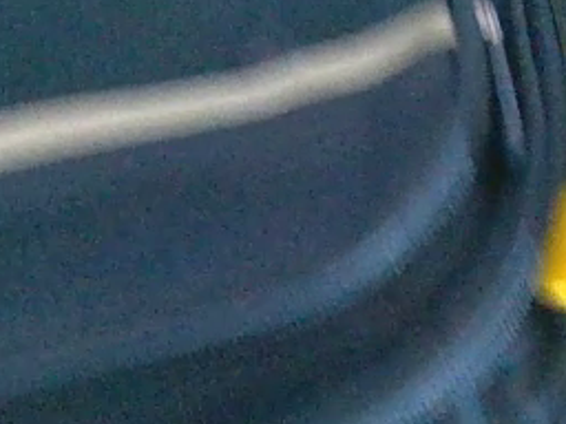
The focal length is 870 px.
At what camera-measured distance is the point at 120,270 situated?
0.587ft

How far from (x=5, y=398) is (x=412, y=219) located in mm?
89

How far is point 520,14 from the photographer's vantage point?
241 millimetres

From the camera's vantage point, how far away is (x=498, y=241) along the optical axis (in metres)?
0.183

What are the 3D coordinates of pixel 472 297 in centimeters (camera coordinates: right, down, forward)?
(3.8, 1.7, 17.5)

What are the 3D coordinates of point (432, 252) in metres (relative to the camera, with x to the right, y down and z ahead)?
(0.031, 0.009, 0.182)

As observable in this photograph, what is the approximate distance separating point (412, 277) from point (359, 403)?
2.9 centimetres

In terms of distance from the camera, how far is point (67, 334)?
17.4 centimetres

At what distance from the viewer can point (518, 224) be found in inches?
7.29

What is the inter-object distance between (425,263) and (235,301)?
0.041 m

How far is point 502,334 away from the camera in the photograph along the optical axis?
0.176 m

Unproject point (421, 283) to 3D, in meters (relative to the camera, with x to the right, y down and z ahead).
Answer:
(0.029, 0.015, 0.179)

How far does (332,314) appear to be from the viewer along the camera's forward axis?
0.568 ft

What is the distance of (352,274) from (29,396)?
69mm

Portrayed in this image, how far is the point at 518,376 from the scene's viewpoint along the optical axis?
0.185 m

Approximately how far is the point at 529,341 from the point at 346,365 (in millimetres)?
44

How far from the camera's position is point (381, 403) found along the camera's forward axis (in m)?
0.166
